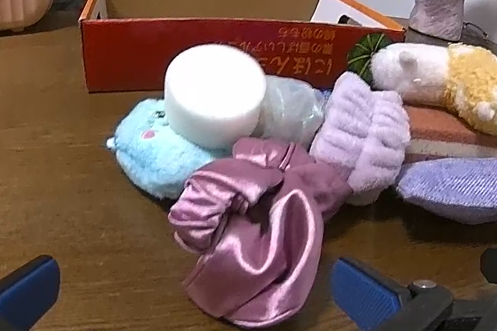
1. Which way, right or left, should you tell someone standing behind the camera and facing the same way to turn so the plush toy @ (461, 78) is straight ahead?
Right.
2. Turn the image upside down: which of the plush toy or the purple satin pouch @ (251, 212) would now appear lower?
The plush toy.
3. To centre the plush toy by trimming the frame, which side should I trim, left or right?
Left.
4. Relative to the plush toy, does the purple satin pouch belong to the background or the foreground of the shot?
The foreground.
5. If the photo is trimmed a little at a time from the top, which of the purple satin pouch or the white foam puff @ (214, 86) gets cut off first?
The white foam puff.
